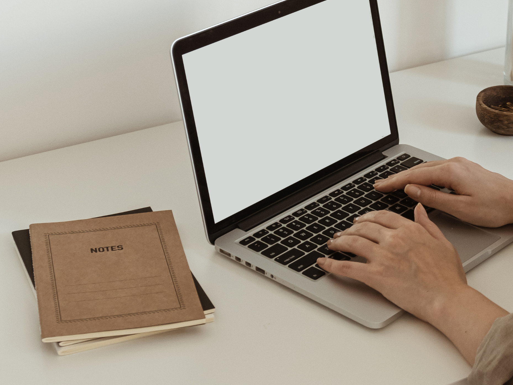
### Which is closest to the camera between the laptop keyboard at pixel (330, 220) and the small wooden bowl at pixel (511, 118)?
The laptop keyboard.

### Is the stacked notebook at pixel (110, 279) nearer than 15 inches to the camera or not?
No.

### Find which of the point at (404, 286) and the laptop at pixel (302, 142) lies farther from the camera.
The laptop at pixel (302, 142).

### What's the depth of the point at (496, 96) in this frame, in inches?
49.2 inches.

### The point at (99, 331) is how far from the camera, in inches?
34.8 inches.

### Taking 110 inches as the threshold, is the point at (401, 76) beyond it from the camera?
No.

### In the actual world, the laptop at pixel (302, 142) is how far from the stacked notebook at pixel (110, 279), in inches?
10.1 inches.

### how far the laptop keyboard at pixel (330, 220) from the small wooden bowl at pixel (511, 118)
Give it in inches.
11.4 inches.

